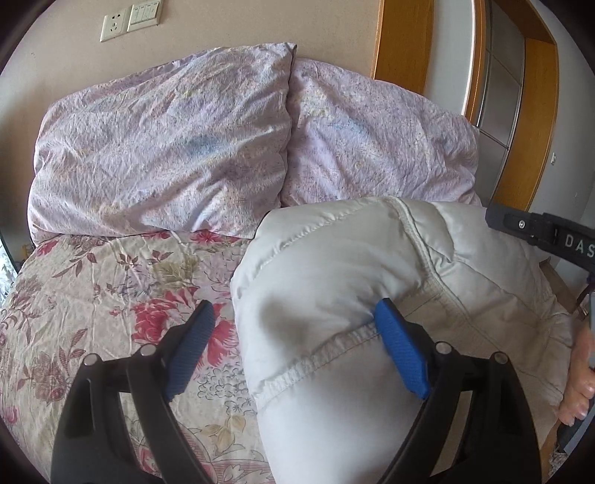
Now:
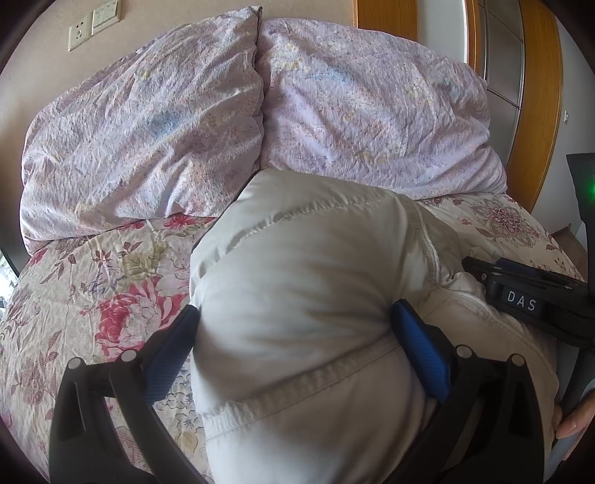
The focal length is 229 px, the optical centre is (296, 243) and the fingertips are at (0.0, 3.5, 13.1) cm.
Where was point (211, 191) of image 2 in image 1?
[240, 216]
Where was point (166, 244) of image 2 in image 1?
[197, 257]
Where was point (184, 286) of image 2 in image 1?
[222, 297]
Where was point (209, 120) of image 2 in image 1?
[245, 152]
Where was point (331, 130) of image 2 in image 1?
[344, 175]
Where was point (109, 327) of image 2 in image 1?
[148, 328]
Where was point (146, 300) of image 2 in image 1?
[185, 307]
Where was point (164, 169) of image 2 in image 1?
[199, 190]
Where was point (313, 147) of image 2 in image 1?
[328, 187]
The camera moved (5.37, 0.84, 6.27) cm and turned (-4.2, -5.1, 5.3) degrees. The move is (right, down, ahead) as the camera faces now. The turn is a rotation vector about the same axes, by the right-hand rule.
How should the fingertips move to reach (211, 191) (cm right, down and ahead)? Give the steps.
In image 1: (240, 216)
Lens distortion: too large to triangulate
Estimated depth ~ 28.2 cm
Right of the camera ~ -11.3 cm
Down from the camera ~ -6.8 cm
From the fingertips = (right, down, depth) - fingertips = (-11.3, -6.8, 28.2) - (0.0, 3.5, 13.1) = (-11.3, -10.3, 15.1) cm
Would the fingertips close on that exact spot? no
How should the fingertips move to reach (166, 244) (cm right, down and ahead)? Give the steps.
In image 1: (197, 257)
Lens distortion: too large to triangulate
Estimated depth ~ 26.1 cm
Right of the camera ~ -16.7 cm
Down from the camera ~ 0.1 cm
From the fingertips = (right, down, depth) - fingertips = (-16.7, 0.1, 26.1) - (0.0, 3.5, 13.1) = (-16.7, -3.4, 13.0) cm
Would the fingertips close on that exact spot? no
